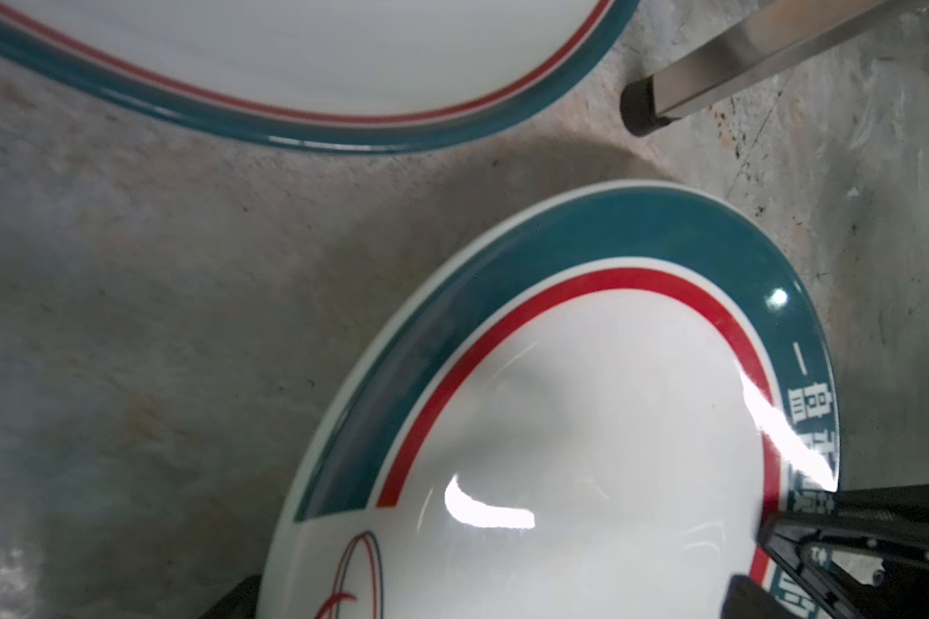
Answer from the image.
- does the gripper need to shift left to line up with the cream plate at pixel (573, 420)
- no
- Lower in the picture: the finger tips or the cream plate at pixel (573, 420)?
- In the picture, the finger tips appear lower than the cream plate at pixel (573, 420).
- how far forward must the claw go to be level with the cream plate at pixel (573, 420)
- Something like 4.9 centimetres.
